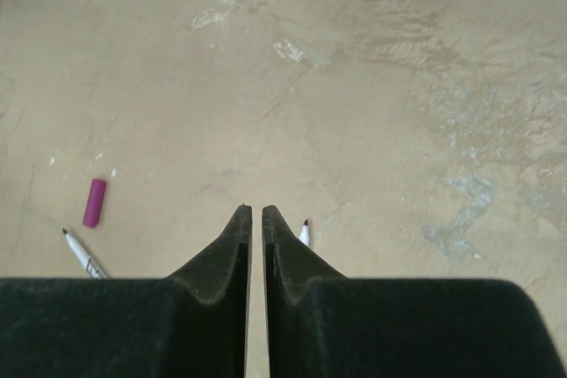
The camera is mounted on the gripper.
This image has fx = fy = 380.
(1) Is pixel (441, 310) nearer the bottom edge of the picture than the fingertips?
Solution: yes
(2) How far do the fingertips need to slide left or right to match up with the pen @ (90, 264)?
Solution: 14.7 centimeters left
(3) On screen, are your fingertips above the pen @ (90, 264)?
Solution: yes
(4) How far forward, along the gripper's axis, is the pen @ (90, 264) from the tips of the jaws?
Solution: 6.2 centimeters
